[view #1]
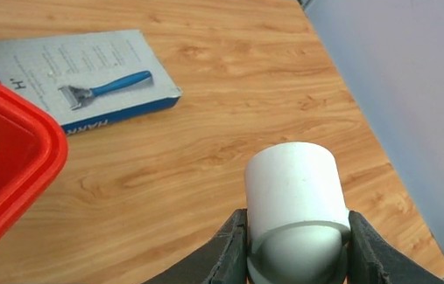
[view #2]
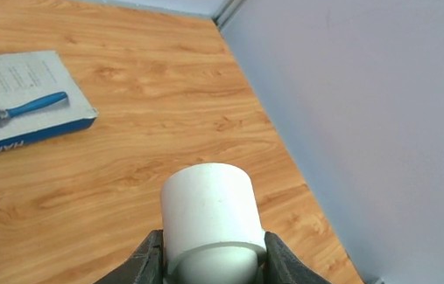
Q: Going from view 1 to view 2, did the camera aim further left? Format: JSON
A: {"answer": "no"}
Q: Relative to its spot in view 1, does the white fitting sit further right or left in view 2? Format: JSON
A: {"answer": "left"}
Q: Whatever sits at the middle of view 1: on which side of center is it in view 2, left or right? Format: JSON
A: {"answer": "left"}
